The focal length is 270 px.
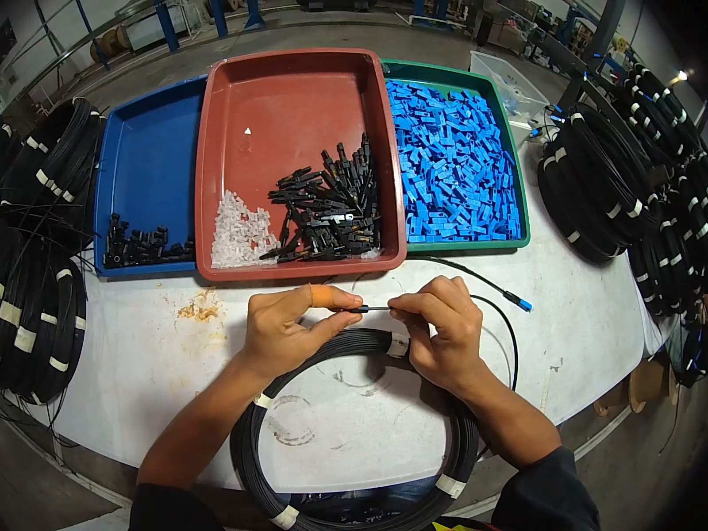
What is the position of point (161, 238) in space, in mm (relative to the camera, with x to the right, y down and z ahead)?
(-288, -42, 336)

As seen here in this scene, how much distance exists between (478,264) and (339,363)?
0.25m

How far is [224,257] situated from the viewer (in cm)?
32.8

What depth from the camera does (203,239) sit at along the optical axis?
1.003ft

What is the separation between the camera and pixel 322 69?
36.2 cm

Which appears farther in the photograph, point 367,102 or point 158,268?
point 367,102

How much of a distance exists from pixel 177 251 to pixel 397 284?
0.32 metres

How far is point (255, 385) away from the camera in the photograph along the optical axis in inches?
9.43

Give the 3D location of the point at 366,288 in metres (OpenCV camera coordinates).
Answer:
(0.016, 0.030, 0.359)

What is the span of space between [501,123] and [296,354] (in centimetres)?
47.5

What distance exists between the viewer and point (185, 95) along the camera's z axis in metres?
0.32

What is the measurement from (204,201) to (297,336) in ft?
0.70

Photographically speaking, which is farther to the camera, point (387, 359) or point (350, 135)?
point (350, 135)

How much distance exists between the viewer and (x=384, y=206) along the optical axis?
37.2 centimetres

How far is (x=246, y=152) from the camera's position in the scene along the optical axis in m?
0.35

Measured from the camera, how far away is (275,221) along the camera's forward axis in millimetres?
363

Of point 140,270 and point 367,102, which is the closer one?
point 140,270

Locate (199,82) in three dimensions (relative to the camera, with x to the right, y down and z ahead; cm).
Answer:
(-23.9, -30.1, 31.4)

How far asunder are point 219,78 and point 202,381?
0.44m

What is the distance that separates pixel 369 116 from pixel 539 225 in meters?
0.36

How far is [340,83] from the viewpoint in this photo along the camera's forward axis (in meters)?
0.38
